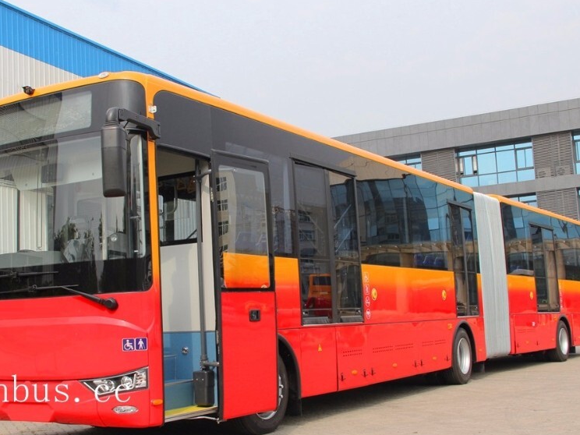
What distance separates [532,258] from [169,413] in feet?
41.7

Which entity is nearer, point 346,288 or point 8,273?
point 8,273

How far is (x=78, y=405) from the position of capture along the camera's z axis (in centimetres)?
691

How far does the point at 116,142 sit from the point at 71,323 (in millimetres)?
1842

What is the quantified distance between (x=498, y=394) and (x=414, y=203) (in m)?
3.38

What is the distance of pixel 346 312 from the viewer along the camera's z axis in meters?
10.3

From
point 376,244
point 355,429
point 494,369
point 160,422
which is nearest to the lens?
point 160,422

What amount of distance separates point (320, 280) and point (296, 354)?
117 cm

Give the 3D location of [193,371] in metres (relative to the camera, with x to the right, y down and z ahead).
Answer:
(-0.98, 1.57, 7.74)

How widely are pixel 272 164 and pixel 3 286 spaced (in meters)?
3.40

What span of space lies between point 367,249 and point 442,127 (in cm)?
4084

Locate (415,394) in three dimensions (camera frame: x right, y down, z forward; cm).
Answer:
(209, 294, 1278)

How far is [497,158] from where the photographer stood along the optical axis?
48.8 m

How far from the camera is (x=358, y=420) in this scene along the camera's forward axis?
9875 mm

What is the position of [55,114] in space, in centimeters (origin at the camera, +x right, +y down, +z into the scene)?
(-230, -101, 746)

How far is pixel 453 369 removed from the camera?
1374 cm

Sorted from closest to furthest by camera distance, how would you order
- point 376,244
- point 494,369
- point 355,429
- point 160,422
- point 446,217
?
point 160,422
point 355,429
point 376,244
point 446,217
point 494,369

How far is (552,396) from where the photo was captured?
12.1 m

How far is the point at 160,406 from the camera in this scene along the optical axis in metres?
6.93

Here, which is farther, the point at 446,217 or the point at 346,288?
the point at 446,217

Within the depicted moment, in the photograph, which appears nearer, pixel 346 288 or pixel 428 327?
pixel 346 288

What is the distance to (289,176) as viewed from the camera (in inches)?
374

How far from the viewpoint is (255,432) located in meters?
8.38
